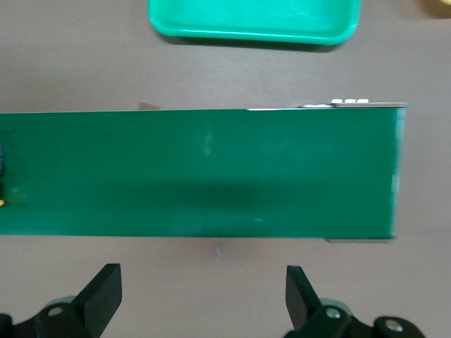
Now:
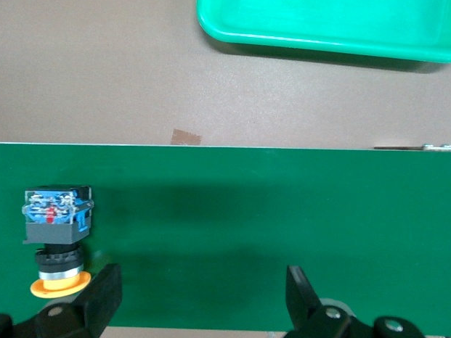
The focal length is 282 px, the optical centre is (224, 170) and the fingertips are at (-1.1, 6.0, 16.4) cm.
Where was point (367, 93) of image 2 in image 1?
[279, 69]
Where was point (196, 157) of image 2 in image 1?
[139, 118]
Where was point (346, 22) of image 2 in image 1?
[261, 16]
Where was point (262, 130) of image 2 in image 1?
[204, 101]
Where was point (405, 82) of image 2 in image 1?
[307, 60]
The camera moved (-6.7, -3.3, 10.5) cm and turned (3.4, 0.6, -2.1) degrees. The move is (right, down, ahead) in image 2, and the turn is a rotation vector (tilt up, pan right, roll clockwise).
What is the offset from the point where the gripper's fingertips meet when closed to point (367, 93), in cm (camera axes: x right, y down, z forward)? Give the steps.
In image 1: (279, 69)
Lens distortion: small
With the camera's turn undone = (279, 69) rotated by (-3.4, -0.6, 2.1) degrees = (278, 90)
Shift in x = 278 - 367 = -89 px
Pixels from centre = 278 - 224 = 54 px
Depth = (focal length · move right - pixels from centre · move ahead) / shift = (282 · (-6.7) - 54 · 10.5) / (-89) = (-1889.4 - 567) / (-89) = -2456.4 / (-89) = 27.6 cm
Right of the camera = (x - centre x) · depth / focal length = (367 - 224) · 27.6 / 282 = 14.0 cm
Down from the camera = (y - centre y) · depth / focal length = (93 - 170) · 27.6 / 282 = -7.5 cm
From the fingertips = (right, down, depth) - fingertips = (14.0, -7.5, 27.6) - (-1.1, 6.0, 16.4) = (15.1, -13.5, 11.2) cm
Would the fingertips close on that exact spot? no
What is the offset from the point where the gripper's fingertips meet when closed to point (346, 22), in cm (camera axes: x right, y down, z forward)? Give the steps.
In image 1: (261, 16)
Lens distortion: small
With the camera's turn undone = (261, 16) rotated by (-3.4, -0.6, 2.1) degrees = (262, 39)
Shift in x = 262 - 346 = -84 px
Pixels from centre = 262 - 224 = 38 px
Depth = (focal length · move right - pixels from centre · move ahead) / shift = (282 · (-6.7) - 38 · 10.5) / (-84) = (-1889.4 - 399) / (-84) = -2288.4 / (-84) = 27.2 cm
Right of the camera ≈ 11.9 cm
Down from the camera ≈ -14.5 cm
From the fingertips = (right, down, depth) - fingertips = (11.9, -14.5, 27.2) - (-1.1, 6.0, 16.4) = (13.0, -20.5, 10.8) cm
Would the fingertips close on that exact spot? no
